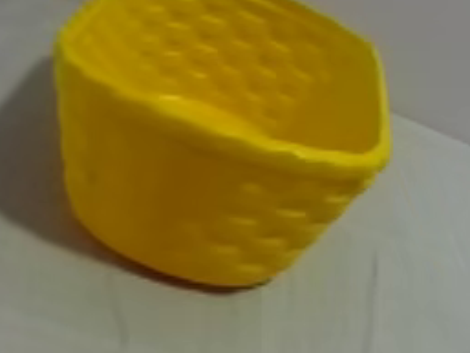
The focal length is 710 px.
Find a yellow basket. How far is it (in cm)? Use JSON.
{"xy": [220, 88], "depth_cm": 55.3}
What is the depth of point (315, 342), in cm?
41.7
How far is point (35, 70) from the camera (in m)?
0.576
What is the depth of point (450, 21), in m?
0.620
